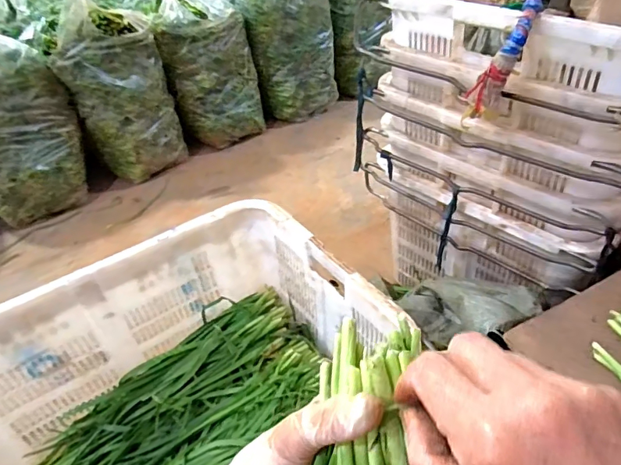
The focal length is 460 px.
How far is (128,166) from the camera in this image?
1547mm

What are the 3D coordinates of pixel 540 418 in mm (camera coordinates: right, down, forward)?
(79, 64, 149)

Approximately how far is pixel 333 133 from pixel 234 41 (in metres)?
0.46

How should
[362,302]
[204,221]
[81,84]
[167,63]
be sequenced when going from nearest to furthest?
[362,302] → [204,221] → [81,84] → [167,63]

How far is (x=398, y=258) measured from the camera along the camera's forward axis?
1056mm

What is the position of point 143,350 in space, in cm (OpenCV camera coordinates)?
(-30.6, 22.0, 86.1)

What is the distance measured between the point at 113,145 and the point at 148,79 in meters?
0.23

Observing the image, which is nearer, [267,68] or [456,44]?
[456,44]

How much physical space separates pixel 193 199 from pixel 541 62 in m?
1.13

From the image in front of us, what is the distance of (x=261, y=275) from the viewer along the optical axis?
3.047ft

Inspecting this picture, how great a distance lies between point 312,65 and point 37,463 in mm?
1468

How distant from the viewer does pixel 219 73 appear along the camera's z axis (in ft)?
5.40

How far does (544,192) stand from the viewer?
0.68 meters

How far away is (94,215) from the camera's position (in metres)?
1.50

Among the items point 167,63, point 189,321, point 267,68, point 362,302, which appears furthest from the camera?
point 267,68

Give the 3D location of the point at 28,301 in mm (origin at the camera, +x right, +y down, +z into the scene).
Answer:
(-411, 102, 699)

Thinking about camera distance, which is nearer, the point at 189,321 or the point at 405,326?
the point at 405,326

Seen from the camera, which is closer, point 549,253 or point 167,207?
point 549,253

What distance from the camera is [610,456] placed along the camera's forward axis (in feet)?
0.48

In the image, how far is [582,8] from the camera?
69.0 cm

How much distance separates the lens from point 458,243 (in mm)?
858

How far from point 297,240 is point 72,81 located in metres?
0.97

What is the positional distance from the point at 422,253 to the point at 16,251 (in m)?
1.13
